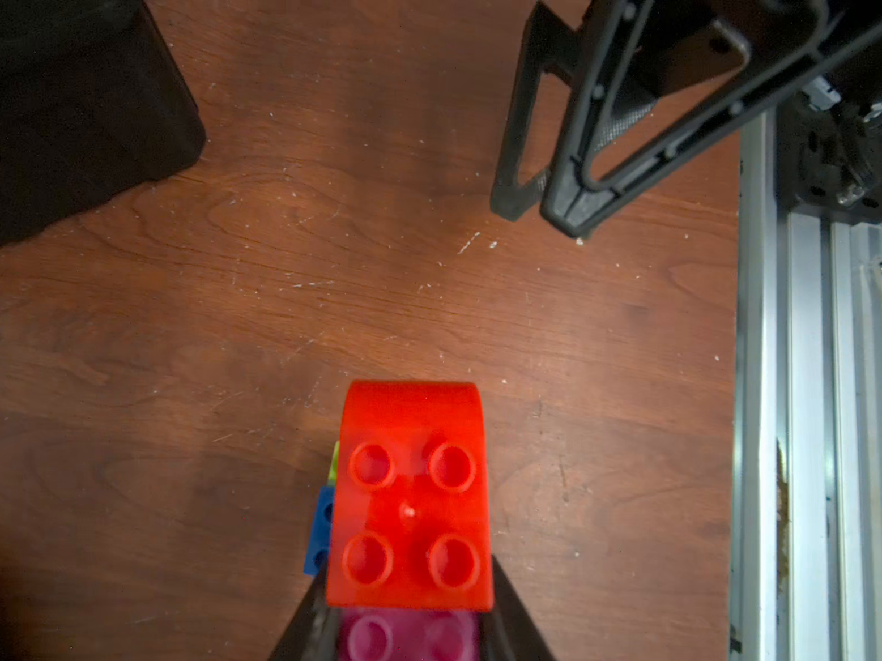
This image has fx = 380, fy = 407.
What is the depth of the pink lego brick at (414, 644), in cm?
7.2
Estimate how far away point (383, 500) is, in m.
0.073
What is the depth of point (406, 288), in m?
0.231
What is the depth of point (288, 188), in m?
0.239
